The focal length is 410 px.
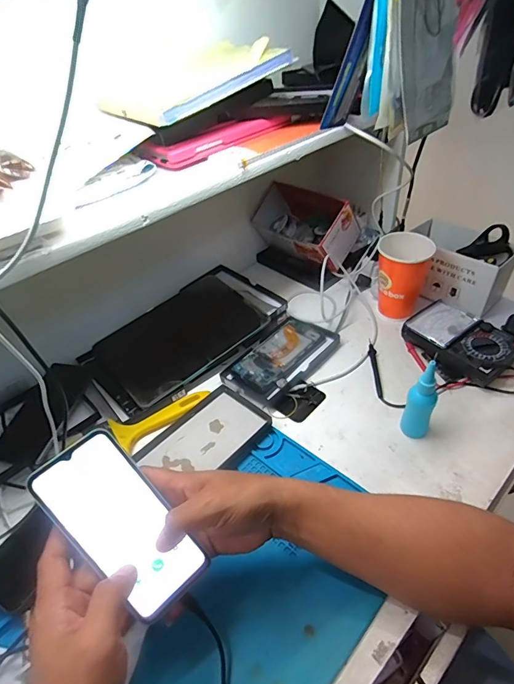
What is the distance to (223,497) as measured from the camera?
33.9cm

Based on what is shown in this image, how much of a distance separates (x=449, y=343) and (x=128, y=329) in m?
0.52

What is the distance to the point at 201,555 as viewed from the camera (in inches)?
14.35

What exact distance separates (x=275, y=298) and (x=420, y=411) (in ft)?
1.09

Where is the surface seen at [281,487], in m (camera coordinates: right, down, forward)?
(0.022, 0.133, 0.358)

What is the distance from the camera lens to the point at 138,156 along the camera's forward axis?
21.44 inches

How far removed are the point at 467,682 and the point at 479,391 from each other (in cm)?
35.8

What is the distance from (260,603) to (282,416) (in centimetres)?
23.8

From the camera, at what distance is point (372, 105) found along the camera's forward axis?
17.67 inches

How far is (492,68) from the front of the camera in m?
0.50

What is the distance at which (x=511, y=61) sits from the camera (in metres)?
0.50

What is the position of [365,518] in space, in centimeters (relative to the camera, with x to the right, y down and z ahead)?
(9.9, 16.1, 35.2)

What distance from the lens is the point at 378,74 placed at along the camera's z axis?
0.42 m

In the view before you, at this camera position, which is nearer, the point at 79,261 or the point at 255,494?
the point at 255,494

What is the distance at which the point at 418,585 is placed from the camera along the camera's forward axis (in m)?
0.33

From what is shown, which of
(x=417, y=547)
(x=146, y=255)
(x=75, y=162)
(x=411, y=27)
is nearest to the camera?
(x=417, y=547)

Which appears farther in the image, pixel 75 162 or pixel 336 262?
pixel 336 262

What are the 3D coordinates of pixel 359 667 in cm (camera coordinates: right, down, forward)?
(9.4, 29.8, 34.3)

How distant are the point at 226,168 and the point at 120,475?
373 millimetres

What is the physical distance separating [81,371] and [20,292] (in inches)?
5.53

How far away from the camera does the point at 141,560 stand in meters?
0.35

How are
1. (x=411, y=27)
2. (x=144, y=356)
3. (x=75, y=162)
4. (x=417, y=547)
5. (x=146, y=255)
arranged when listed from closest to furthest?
(x=417, y=547)
(x=411, y=27)
(x=75, y=162)
(x=144, y=356)
(x=146, y=255)

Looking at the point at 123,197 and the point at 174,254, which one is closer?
the point at 123,197
